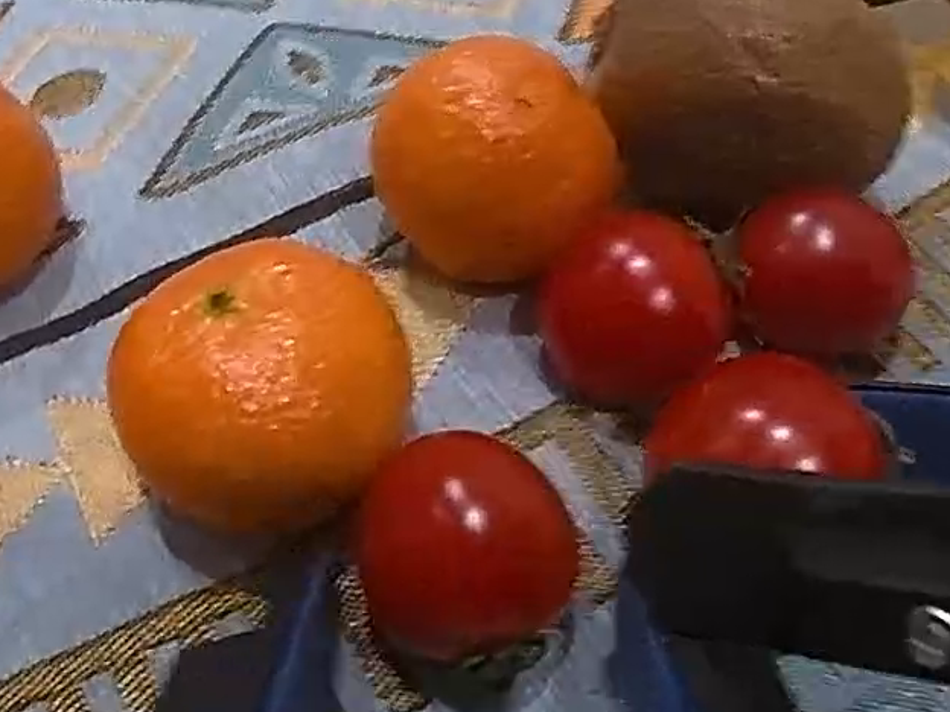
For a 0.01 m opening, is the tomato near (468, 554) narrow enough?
No

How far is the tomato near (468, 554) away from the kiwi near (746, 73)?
About 0.088 m

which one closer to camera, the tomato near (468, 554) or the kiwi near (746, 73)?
The tomato

